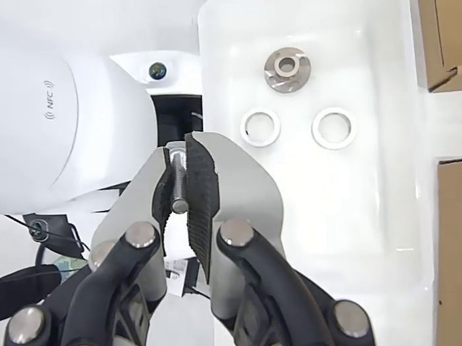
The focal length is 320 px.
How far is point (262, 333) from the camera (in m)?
0.075
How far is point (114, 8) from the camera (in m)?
1.212
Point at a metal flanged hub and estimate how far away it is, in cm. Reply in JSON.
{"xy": [286, 66], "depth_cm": 39.3}
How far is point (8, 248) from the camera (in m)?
1.376
